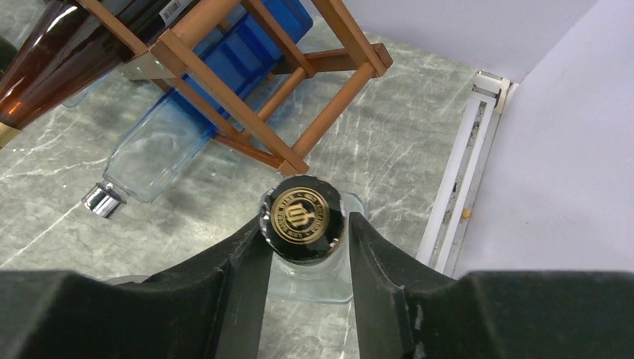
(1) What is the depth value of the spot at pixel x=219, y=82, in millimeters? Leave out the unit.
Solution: 199
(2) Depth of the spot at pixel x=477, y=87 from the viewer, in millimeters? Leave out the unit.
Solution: 441
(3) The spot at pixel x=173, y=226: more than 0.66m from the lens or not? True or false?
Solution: false
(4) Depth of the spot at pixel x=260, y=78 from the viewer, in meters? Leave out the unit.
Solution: 0.370
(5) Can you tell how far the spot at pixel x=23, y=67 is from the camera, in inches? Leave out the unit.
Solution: 10.6
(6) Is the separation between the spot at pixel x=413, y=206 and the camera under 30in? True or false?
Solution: true
